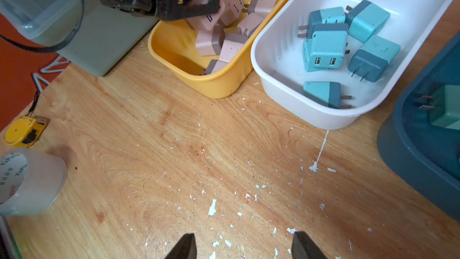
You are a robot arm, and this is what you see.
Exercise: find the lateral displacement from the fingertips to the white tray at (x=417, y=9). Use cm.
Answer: right 24.7
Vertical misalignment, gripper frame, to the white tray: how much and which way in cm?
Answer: up 13.5
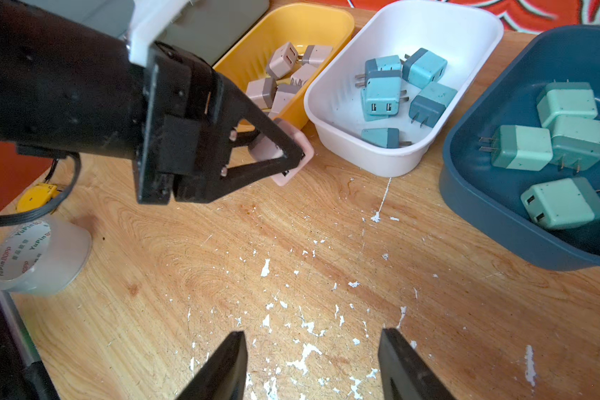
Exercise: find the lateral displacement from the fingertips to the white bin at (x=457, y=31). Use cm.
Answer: right 20.5
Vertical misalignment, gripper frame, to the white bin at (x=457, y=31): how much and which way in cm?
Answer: up 14.5
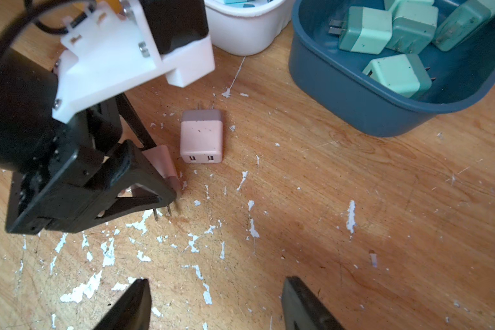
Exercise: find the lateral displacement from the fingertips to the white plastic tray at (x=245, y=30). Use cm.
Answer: right 2.9
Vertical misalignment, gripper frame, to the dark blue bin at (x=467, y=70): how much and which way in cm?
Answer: up 7.2
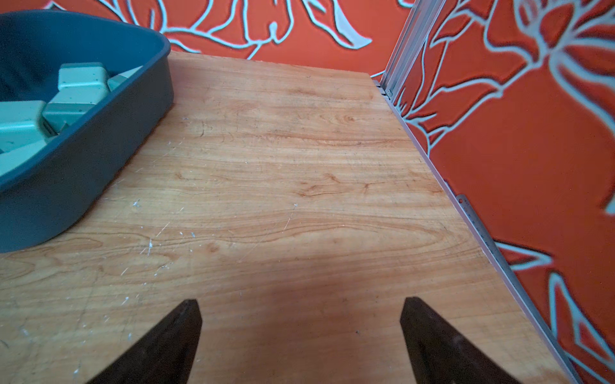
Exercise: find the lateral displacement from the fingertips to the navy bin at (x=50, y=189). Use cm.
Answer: left 16.1
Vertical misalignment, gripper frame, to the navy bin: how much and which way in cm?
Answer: up 2.5
